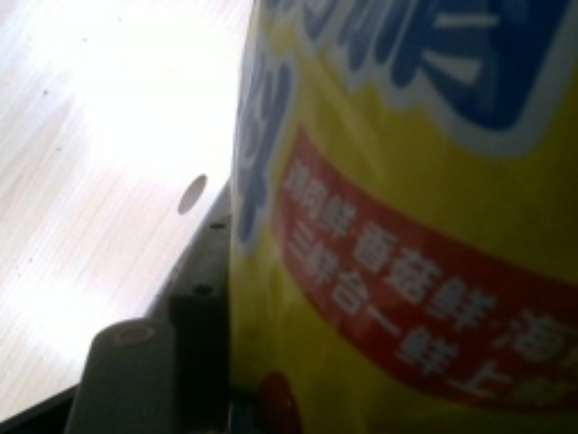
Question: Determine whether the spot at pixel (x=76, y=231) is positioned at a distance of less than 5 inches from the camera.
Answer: No

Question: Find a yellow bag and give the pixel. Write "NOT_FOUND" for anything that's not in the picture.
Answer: (x=524, y=220)

